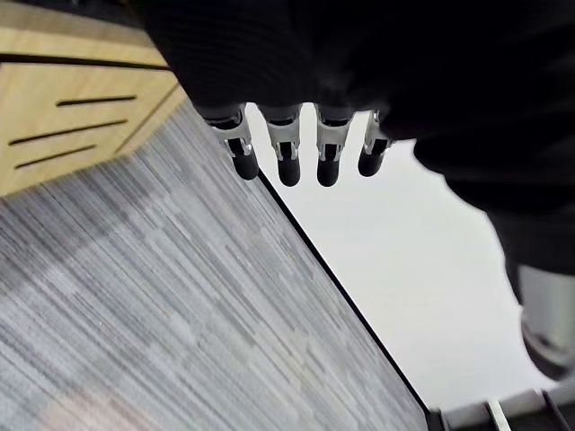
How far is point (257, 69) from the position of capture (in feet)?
0.223

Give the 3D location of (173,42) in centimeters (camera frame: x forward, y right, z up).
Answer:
(6.3, -2.8, 4.2)

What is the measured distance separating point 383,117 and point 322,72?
0.063 ft

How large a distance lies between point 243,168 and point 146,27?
0.374ft

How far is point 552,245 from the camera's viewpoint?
0.092m

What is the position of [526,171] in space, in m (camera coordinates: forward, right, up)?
(0.063, 0.053, 0.012)

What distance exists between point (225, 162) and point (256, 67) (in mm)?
967

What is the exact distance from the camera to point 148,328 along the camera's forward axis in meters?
0.711

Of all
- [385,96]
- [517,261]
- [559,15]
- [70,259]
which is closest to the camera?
[559,15]

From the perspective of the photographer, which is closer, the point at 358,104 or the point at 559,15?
the point at 559,15

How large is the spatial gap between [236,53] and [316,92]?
0.073 ft

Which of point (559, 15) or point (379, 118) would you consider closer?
point (559, 15)

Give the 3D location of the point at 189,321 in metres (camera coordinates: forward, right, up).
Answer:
(0.792, -0.308, -0.285)

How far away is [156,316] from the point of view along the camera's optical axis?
73.7 cm

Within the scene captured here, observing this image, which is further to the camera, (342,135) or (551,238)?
(342,135)

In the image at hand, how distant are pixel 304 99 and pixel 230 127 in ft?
0.166

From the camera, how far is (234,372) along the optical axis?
83.2 cm

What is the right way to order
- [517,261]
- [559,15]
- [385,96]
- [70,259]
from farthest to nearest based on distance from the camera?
[70,259] > [517,261] > [385,96] > [559,15]

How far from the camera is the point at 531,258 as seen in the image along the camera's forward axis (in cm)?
10.3

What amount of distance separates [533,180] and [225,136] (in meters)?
0.116

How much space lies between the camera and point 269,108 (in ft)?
0.286

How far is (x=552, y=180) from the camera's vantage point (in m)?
0.064

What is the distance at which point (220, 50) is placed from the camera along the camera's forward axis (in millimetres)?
64
